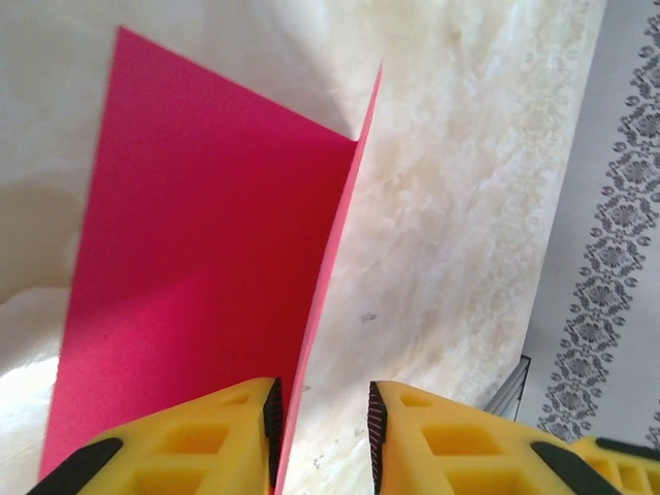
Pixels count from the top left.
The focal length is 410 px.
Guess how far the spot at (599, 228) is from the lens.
Approx. 22.2 inches.

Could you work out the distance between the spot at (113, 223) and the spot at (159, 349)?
Approx. 1.6 inches.

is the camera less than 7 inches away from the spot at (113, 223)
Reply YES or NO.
YES.

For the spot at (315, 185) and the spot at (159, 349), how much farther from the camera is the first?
Approx. 1.4 inches.

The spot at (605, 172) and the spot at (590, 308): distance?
Approx. 7.7 inches.

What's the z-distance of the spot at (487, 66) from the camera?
Approx. 9.9 inches.

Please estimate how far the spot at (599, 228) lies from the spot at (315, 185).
Approx. 22.3 inches.

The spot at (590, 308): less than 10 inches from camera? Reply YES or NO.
NO.

